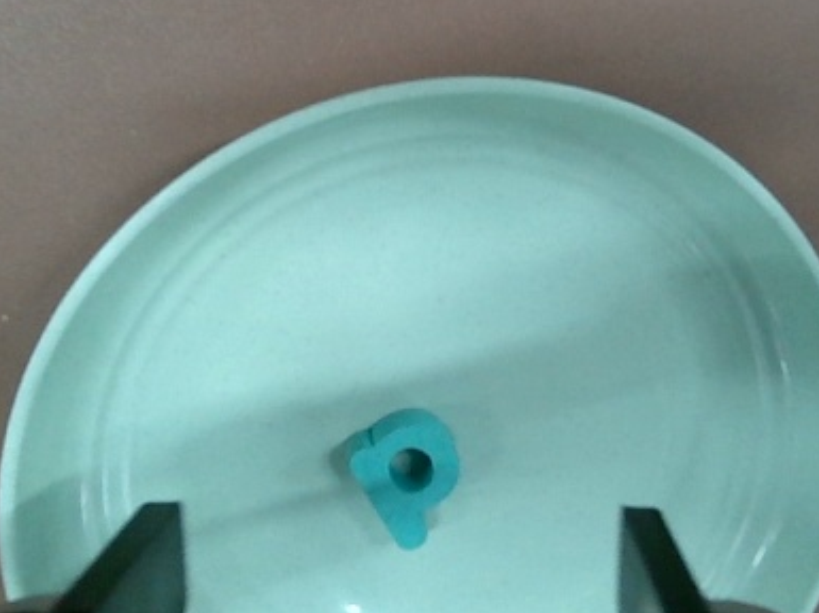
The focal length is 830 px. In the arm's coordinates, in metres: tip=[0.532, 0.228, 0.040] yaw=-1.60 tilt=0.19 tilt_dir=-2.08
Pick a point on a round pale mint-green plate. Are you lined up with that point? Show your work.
Round pale mint-green plate: pixel (522, 260)
Going straight down, the gripper lands at: (391, 454)
Error right in the image ≈ 0.034 m
Error up in the image ≈ 0.045 m
Image right, in the arm's axes = (cos(yaw), sin(yaw)) = (cos(-1.60), sin(-1.60)) = (-0.029, -1.000)
Image up, in the arm's axes = (-sin(yaw), cos(yaw)) = (1.000, -0.029)
Move = error right × image right + error up × image up = 0.034 × (-0.029, -1.000) + 0.045 × (1.000, -0.029) = (0.044, -0.035) m
Goal = tip + move = (0.532, 0.228) + (0.044, -0.035) = (0.576, 0.193) m
Distance to move = √(0.044² + (-0.035)²) = 0.056 m
Lined up (within 0.02 m)? 0.056 ≥ 0.02, so no
